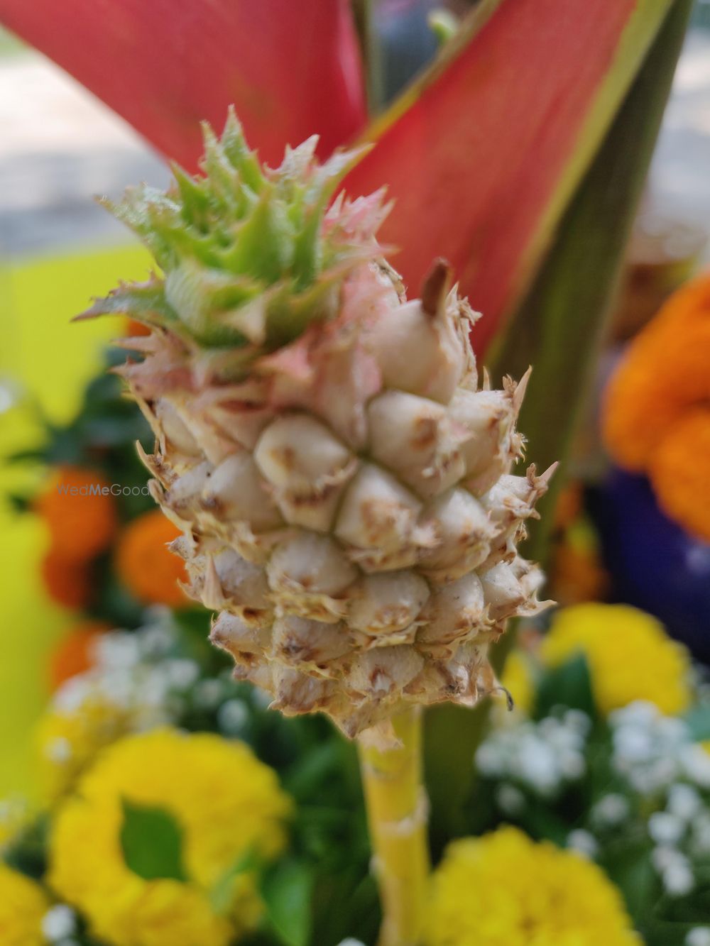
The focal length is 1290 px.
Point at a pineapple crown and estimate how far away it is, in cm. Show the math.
Position in the image: (246, 244)
Endpoints: (82, 315), (383, 196)
Size in pixels = sqrt((383 - 82)**2 + (315 - 196)**2) = 324 px
Actual size ~ 5.1 cm
Distance from the camera = focal length * actual size / size in pixels = 1290 * 5.1 / 324 = 20.3 cm
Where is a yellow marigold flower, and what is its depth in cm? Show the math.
Position in the image: (622, 656)
Endpoints: (552, 619), (690, 693)
Size in pixels = sqrt((690 - 552)**2 + (693 - 619)**2) = 157 px
Actual size ~ 4.7 cm
Distance from the camera = focal length * actual size / size in pixels = 1290 * 4.7 / 157 = 38.6 cm
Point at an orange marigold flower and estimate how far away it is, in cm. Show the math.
Position in the image: (150, 560)
Endpoints: (139, 516), (162, 604)
Size in pixels = sqrt((162 - 139)**2 + (604 - 516)**2) = 91 px
Actual size ~ 2.9 cm
Distance from the camera = focal length * actual size / size in pixels = 1290 * 2.9 / 91 = 41.1 cm
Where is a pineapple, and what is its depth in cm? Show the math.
Position in the image: (326, 440)
Endpoints: (207, 128), (425, 700)
Size in pixels = sqrt((425 - 207)**2 + (700 - 128)**2) = 612 px
Actual size ~ 9.8 cm
Distance from the camera = focal length * actual size / size in pixels = 1290 * 9.8 / 612 = 20.7 cm
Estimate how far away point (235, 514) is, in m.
0.20
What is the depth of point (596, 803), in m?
0.35
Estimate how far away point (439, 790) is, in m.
0.33
